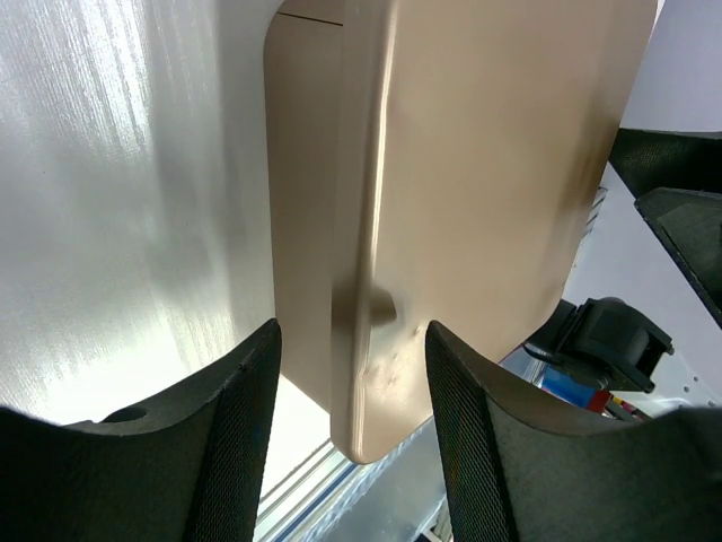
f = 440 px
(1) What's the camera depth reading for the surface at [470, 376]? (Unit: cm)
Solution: 9.3 cm
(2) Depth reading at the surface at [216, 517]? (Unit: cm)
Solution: 7.7 cm
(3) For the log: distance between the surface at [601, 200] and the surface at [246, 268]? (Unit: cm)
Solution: 67.9 cm
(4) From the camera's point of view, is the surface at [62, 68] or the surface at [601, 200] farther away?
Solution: The surface at [601, 200]
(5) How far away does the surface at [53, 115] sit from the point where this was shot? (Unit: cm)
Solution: 10.7 cm
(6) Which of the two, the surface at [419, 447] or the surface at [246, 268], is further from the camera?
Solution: The surface at [419, 447]
